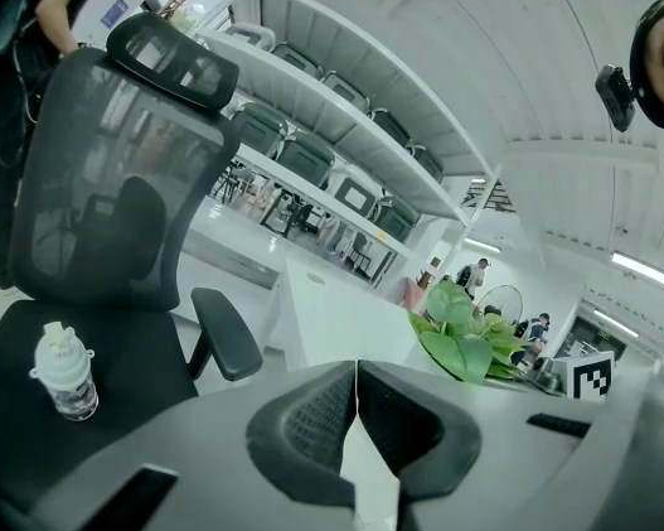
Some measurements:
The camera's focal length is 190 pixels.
The distance from the camera to the spot at pixel <493, 262> is 3.9 m.
Along the optical axis, the spot at pixel <505, 126> is offset behind the spot at pixel <325, 120> by 0.4 m.
The spot at pixel <497, 242> is more remote from the camera than the spot at pixel <415, 111> by 2.8 m.
Relative to the camera, the spot at pixel <367, 246> is deeper than the spot at pixel <350, 322> by 3.8 m.
A straight line from the spot at pixel <415, 111> to the spot at pixel <350, 322> would be 1.4 m long.
